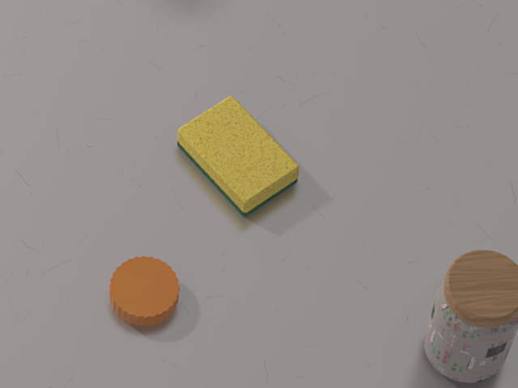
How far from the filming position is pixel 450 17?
1861 mm

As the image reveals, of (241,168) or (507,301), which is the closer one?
(507,301)

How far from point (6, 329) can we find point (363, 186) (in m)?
0.33

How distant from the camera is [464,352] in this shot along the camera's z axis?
1.62 metres

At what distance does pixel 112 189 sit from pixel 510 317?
36.7 centimetres

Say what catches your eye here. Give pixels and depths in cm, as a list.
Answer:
- sponge (238, 156): 173.6 cm

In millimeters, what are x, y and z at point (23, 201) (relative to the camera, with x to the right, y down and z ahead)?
(-198, 6, 1726)

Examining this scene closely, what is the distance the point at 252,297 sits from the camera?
1694mm

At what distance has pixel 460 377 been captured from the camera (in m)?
1.66

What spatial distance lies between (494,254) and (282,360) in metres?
0.20

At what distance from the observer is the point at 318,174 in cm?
176.2

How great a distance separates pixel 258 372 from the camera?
5.441ft

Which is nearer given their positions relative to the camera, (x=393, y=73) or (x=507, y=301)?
(x=507, y=301)

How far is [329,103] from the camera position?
70.91 inches

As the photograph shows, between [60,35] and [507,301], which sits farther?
[60,35]

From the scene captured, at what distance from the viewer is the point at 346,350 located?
65.93 inches

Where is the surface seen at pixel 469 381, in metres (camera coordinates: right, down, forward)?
(0.170, 0.151, 1.658)

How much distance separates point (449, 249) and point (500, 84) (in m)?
0.18
